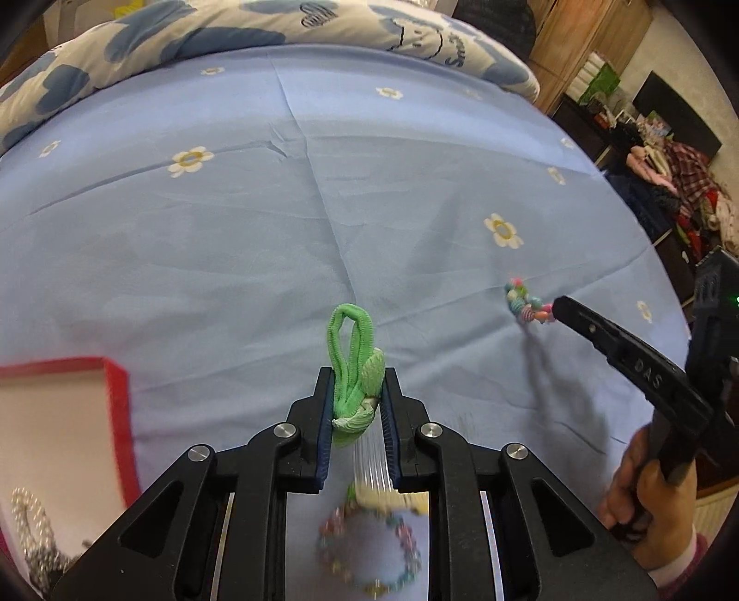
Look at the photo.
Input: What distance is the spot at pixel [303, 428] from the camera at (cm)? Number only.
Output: 8.2
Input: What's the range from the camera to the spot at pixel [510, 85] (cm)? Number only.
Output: 64.5
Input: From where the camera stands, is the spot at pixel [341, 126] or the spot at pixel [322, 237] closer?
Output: spot at pixel [322, 237]
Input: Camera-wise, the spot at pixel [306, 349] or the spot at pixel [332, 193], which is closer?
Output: spot at pixel [306, 349]
